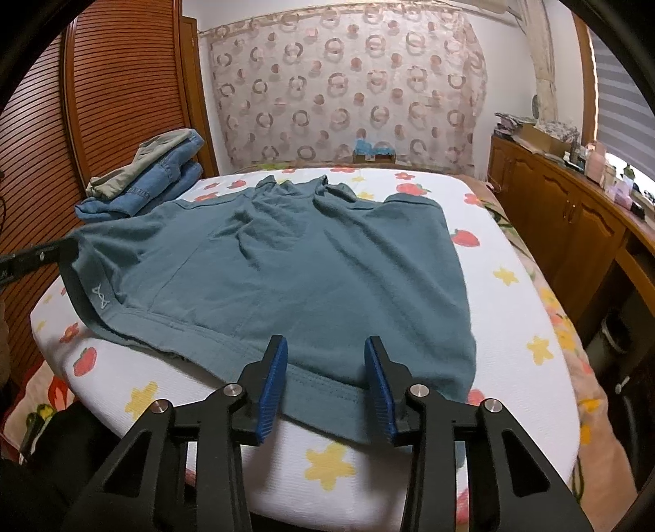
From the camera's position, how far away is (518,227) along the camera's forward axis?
121.0 cm

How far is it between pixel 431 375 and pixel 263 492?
3.53 inches

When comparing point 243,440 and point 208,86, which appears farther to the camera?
point 208,86

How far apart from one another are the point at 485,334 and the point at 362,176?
0.944 feet

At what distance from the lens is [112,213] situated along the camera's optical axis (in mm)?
289

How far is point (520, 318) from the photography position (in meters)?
0.14

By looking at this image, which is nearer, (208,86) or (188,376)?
(188,376)

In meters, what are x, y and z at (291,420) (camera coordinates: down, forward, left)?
(0.059, 0.110, 0.014)

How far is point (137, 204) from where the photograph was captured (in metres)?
0.32

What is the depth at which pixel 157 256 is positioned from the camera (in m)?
0.22

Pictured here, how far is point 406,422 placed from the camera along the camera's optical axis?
65 millimetres

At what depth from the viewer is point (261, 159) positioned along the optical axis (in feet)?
5.93

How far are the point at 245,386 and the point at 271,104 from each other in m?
2.01

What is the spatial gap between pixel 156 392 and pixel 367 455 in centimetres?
11.6

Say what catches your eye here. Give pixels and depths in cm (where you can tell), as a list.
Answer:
- bed (528, 294): 15.1 cm
- teal pants (311, 266)

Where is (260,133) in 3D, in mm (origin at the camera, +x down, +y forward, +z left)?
(-1134, 1688, 452)

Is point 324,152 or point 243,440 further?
point 324,152

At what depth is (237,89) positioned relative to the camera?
1.49m
